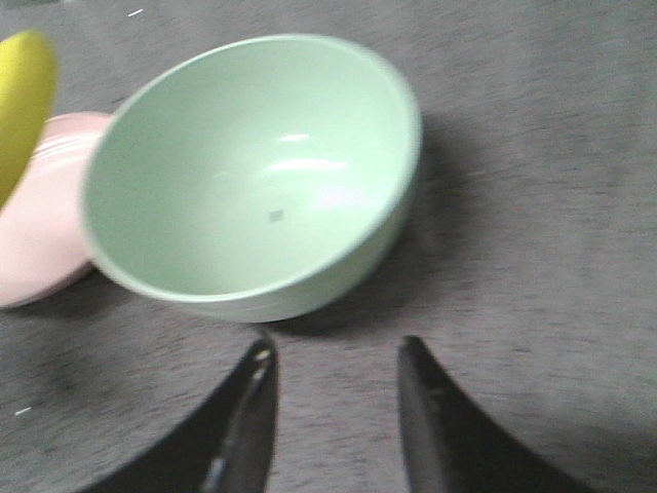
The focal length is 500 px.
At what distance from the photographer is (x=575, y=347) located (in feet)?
0.889

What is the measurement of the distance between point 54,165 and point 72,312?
163 mm

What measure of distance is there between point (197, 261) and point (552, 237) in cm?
22.5

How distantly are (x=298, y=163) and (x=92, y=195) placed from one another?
0.463 ft

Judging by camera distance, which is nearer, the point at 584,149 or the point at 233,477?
the point at 233,477

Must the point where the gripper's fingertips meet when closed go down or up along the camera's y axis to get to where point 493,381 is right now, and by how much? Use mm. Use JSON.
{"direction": "down", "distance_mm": 46}

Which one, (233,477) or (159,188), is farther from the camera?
(159,188)

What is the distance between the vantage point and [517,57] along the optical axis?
0.411 m

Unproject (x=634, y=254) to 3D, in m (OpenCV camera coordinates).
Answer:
(0.175, 0.011, 0.294)

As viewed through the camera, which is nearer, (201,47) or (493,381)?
(493,381)

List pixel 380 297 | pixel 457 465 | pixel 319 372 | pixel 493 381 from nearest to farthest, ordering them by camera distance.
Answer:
pixel 457 465 < pixel 493 381 < pixel 319 372 < pixel 380 297

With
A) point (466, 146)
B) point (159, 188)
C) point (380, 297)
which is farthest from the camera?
point (466, 146)

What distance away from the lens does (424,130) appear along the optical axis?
1.269 feet

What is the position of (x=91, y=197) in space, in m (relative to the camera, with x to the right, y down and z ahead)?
(-0.140, -0.022, 0.294)

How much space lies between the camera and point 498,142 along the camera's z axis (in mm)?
364

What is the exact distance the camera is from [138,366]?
32.2 centimetres

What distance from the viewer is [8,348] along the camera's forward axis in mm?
355

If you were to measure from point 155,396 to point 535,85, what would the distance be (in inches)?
13.68

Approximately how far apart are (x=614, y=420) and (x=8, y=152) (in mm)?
320

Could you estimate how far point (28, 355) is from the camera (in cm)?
34.7

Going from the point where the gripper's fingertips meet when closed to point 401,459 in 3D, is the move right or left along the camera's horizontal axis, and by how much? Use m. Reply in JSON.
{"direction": "right", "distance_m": 0.034}

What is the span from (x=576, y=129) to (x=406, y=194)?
17.8 cm

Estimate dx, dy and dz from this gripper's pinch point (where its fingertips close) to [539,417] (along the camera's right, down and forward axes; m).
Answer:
(0.104, 0.060, 0.138)

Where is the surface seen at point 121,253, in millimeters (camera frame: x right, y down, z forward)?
(-119, 10, 286)

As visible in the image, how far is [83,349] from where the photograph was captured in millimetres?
339

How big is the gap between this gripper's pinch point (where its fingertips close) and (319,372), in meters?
0.182

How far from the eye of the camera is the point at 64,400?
1.053ft
